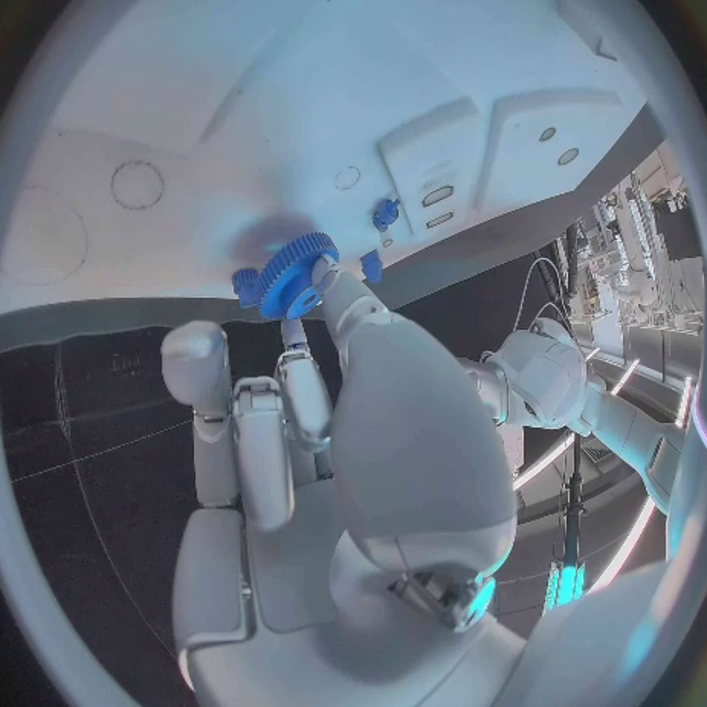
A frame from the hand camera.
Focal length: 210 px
The distance from the camera to the point at (176,464) exceeds that to the point at (263,213) by 34.9 centimetres.
Between the point at (449,182) and the point at (370,251), the distance is 10.2 centimetres.
The point at (176,464) and the point at (280,232) are 67.7 centimetres apart.
